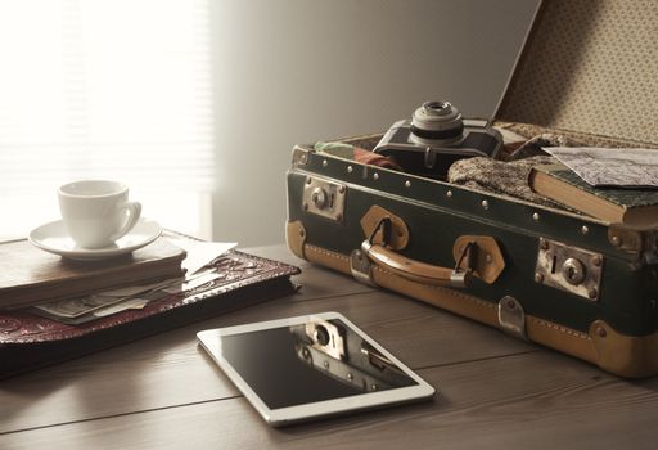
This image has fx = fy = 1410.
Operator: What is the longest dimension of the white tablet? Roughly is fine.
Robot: 0.2 m
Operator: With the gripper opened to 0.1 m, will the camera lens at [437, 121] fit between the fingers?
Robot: yep
